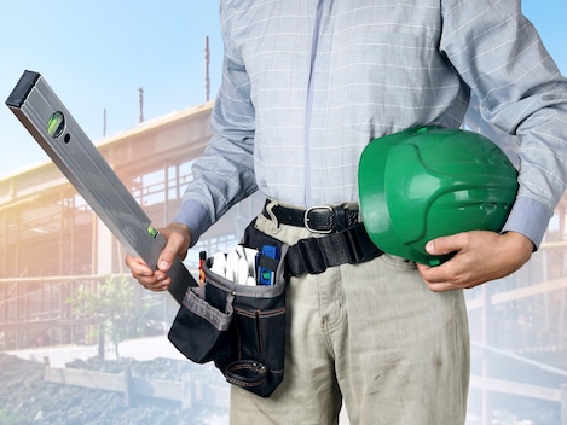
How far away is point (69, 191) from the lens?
634 cm

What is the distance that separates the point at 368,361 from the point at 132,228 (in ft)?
1.49

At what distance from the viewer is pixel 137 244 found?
3.37 ft

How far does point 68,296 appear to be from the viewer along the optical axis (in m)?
6.07

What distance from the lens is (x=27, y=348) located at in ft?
20.9

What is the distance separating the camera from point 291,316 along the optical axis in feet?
3.28

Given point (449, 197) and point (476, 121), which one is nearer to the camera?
point (449, 197)

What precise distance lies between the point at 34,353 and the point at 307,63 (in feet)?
19.9

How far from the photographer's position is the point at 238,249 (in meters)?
1.05

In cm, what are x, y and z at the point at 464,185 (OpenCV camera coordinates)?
(26, -4, 85)

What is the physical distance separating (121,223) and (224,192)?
1.00 ft

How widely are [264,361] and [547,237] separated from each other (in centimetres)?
639

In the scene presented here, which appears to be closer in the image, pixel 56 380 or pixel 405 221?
pixel 405 221

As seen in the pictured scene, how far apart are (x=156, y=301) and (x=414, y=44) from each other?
554 cm

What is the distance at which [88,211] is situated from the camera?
677 centimetres

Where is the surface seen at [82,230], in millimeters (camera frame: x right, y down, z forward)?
(-2266, 198, 6684)

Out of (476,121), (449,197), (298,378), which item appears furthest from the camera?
(476,121)

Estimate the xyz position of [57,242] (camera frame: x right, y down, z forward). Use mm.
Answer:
(-2947, 387, 7721)

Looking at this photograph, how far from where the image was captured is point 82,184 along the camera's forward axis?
0.89 m

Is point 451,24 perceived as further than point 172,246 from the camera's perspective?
No

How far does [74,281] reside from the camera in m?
6.14

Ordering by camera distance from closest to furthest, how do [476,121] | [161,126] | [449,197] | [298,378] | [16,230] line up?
[449,197], [298,378], [476,121], [161,126], [16,230]

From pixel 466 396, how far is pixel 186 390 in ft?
16.4
